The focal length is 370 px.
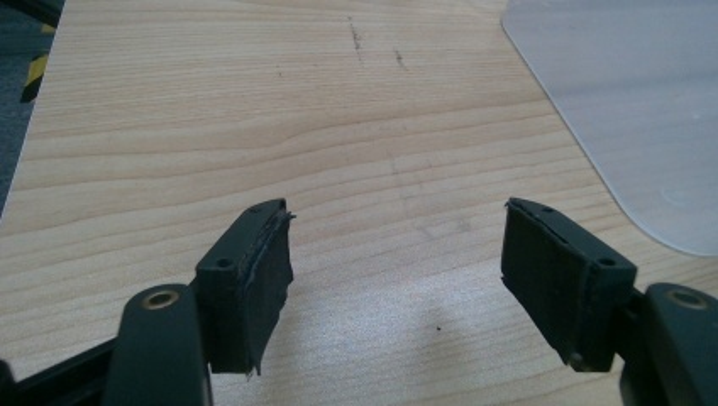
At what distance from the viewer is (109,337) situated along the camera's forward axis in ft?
0.351

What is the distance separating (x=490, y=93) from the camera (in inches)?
7.02

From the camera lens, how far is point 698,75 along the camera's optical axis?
20.2 cm

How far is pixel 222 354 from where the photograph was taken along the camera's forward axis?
6.7cm

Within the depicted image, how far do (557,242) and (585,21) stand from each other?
8.26 inches

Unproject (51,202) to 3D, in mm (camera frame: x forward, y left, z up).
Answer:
(127, 107, 0)

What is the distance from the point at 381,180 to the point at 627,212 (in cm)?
10.2

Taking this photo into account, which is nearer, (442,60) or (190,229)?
(190,229)

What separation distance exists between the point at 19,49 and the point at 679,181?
1.335 metres

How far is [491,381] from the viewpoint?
0.111 m

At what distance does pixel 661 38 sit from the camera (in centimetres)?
21.8

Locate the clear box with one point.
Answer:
(625, 109)

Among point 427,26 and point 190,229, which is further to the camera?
point 427,26

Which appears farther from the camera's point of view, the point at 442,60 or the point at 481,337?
the point at 442,60

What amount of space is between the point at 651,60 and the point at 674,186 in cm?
9.2

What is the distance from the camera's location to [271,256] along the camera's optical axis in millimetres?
79

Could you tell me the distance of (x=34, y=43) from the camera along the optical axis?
958 millimetres

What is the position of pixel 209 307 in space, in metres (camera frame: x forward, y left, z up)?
(0.065, 0.026, -0.019)
